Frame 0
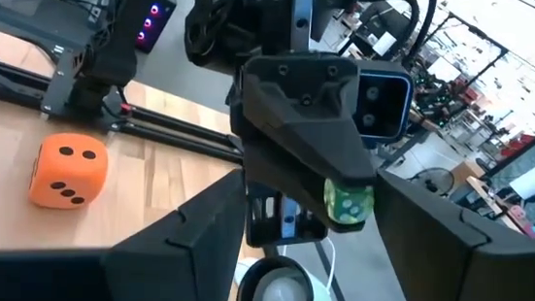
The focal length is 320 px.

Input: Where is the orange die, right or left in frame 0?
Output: left
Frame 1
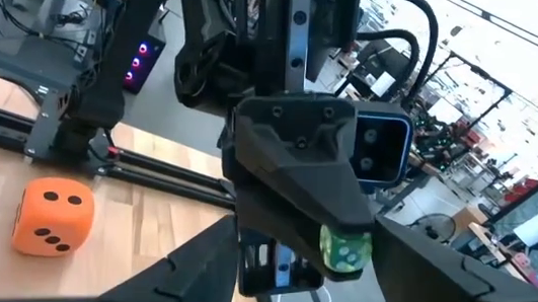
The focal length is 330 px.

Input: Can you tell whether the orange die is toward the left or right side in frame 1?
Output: left
